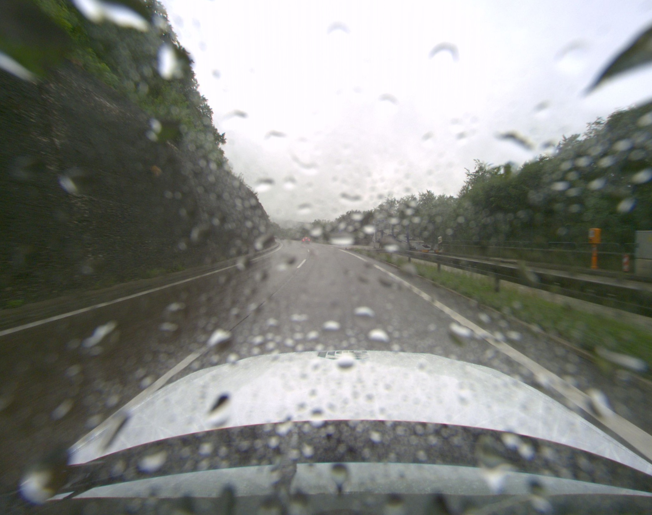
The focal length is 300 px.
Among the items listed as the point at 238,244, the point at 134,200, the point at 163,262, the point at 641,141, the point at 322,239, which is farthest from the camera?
the point at 322,239

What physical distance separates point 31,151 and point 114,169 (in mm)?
3396

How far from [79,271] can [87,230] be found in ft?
4.79

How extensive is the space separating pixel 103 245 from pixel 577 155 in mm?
36361

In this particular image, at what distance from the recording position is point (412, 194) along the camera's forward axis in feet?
216

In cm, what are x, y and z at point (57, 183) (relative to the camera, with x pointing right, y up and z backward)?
(-792, 220, -917)

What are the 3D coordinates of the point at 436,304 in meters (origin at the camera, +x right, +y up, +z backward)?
(2.46, -1.00, -6.65)

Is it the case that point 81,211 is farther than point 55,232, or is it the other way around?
point 81,211

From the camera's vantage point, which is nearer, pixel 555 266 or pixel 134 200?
pixel 134 200

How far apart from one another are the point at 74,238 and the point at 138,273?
2696mm

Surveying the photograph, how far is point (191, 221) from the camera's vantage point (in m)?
17.8

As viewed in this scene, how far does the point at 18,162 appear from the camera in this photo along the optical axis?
8.21 m

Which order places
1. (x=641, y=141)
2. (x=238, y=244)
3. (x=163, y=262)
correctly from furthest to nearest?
(x=238, y=244) > (x=641, y=141) > (x=163, y=262)

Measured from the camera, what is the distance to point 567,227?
20714 mm

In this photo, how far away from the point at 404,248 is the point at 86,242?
1004 inches

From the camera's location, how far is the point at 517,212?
24.9 meters

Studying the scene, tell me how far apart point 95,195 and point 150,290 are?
3.89 m

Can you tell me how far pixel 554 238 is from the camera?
22429 mm

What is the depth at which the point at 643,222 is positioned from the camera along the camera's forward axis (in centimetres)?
1415

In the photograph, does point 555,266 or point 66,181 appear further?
point 555,266

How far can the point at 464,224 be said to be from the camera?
100 ft

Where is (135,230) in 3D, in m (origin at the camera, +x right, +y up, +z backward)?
(-7.46, 1.08, -12.23)

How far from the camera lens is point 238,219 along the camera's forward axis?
2786 cm
